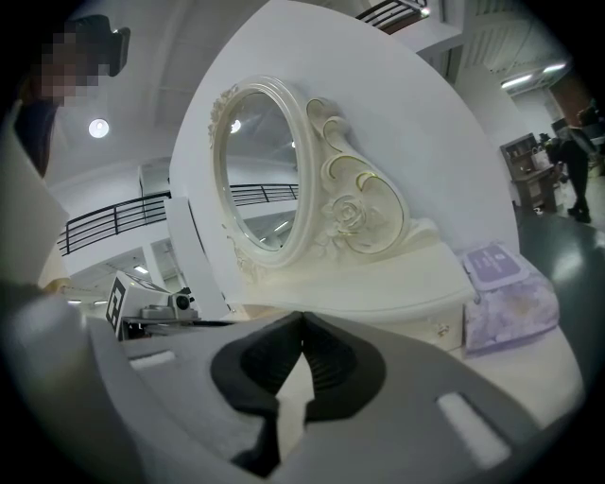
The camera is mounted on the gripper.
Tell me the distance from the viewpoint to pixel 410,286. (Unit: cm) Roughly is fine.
13
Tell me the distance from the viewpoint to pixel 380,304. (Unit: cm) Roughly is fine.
12
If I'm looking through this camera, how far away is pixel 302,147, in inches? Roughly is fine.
10
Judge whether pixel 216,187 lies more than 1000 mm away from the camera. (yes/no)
no
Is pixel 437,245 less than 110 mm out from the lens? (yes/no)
no
